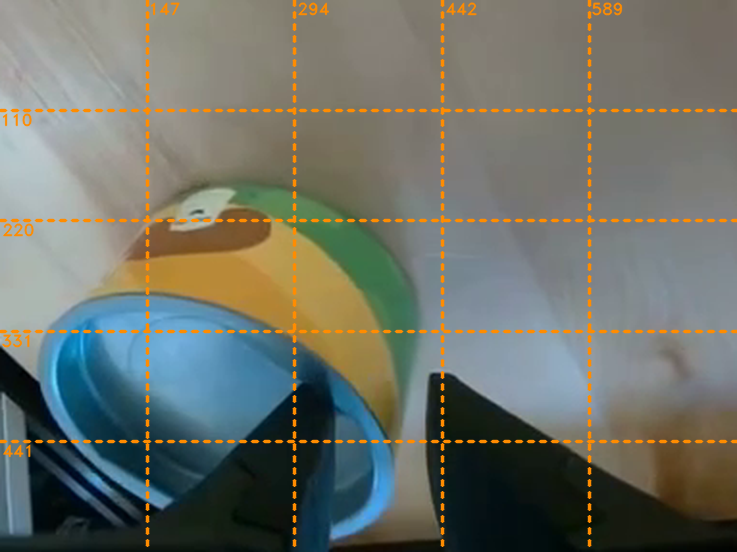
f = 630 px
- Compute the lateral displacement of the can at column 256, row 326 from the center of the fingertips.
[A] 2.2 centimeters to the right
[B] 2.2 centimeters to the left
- B
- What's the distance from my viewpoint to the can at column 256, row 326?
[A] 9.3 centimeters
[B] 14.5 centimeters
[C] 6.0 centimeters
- A
